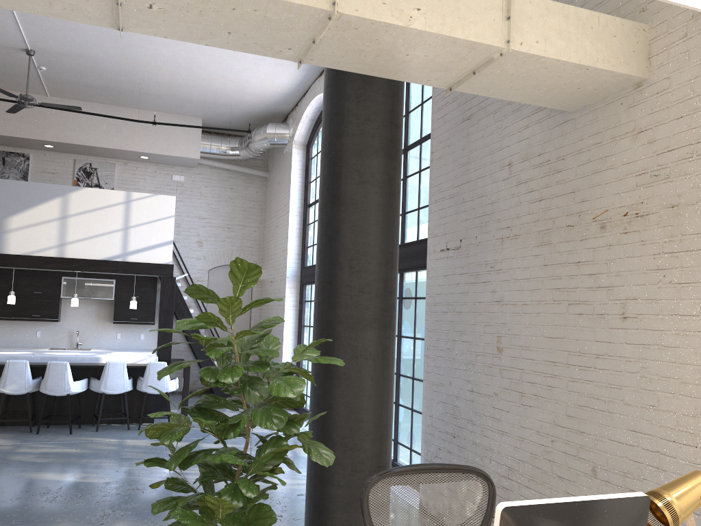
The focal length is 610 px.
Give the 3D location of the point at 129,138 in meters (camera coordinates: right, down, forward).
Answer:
(-4.15, -2.52, 11.37)

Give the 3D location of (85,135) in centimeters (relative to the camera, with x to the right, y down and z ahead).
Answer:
(-486, -251, 1112)

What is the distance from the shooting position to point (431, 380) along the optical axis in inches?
210

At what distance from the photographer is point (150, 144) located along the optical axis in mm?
11496

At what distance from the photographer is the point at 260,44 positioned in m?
2.99

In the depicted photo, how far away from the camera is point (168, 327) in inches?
379

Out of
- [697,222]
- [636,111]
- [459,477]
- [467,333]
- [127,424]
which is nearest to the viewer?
[459,477]

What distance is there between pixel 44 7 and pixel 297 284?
8.22 metres

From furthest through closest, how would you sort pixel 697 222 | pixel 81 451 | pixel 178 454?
pixel 81 451
pixel 697 222
pixel 178 454

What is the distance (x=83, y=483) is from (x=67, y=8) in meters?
4.60

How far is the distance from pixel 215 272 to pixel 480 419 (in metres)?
9.02

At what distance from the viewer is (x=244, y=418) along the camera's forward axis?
146 cm

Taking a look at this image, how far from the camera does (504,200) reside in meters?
4.43

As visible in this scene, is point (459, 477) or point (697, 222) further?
point (697, 222)

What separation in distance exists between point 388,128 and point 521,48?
1015mm

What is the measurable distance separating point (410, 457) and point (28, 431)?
17.0ft

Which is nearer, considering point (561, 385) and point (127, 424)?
point (561, 385)

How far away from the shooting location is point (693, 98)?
2.95 m

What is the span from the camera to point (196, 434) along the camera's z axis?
8.25m

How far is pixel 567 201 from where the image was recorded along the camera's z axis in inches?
148

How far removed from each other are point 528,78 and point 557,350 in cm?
164

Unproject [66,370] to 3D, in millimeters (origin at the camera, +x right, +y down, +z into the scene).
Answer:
(-3729, 1291, 7958)

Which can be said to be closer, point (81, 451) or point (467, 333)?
point (467, 333)
